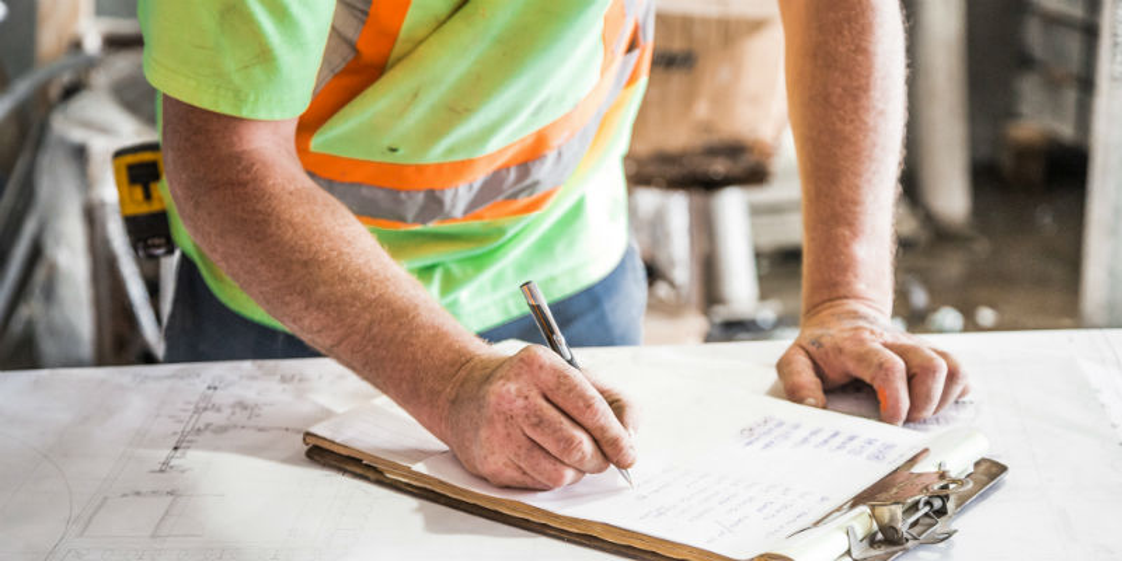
Of the yellow tape measure and the spot at pixel 755,59, the one nearer the lens is the yellow tape measure.
The image puts the spot at pixel 828,302 at a depth of 45.4 inches.
Going straight from the yellow tape measure at 143,198 to the spot at pixel 382,28 covers 10.9 inches.
